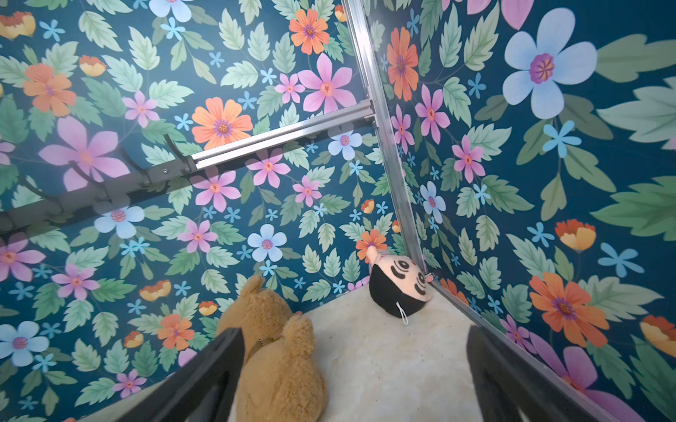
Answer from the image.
Prompt: Looking at this photo, what's the depth of the brown teddy bear at x=277, y=365?
[A] 30.0 centimeters
[B] 20.5 centimeters
Response: A

Prompt: What's the length of the vector from the point at x=509, y=174 to the brown teddy bear at x=277, y=365?
[A] 59.6 centimeters
[B] 36.5 centimeters
Response: B

Prompt: Which is farther from the spot the photo was taken from, the point at x=527, y=130 or the point at x=592, y=59?
[A] the point at x=592, y=59
[B] the point at x=527, y=130
Response: B

Prompt: I'm wondering how far the point at x=255, y=234 is from the point at x=375, y=49.
[A] 46.2 centimeters
[B] 27.2 centimeters
Response: A

Prompt: Looking at this photo, is the point at x=509, y=174 or the point at x=375, y=49 farther from where the picture was taken?
[A] the point at x=509, y=174
[B] the point at x=375, y=49
Response: B

Prompt: How far away does the point at x=469, y=222 sit from the point where this was shot?
[A] 38.7 centimeters
[B] 20.2 centimeters
Response: A

Prompt: From this vantage point, how far off is the point at x=143, y=228?
[A] 27.3 centimeters
[B] 50.2 centimeters
Response: B

Prompt: Report the point-to-point distance between the point at x=592, y=59 and the point at x=469, y=222.
[A] 46.1 centimeters
[B] 24.3 centimeters
[C] 12.8 centimeters
[D] 87.4 centimeters
Response: B

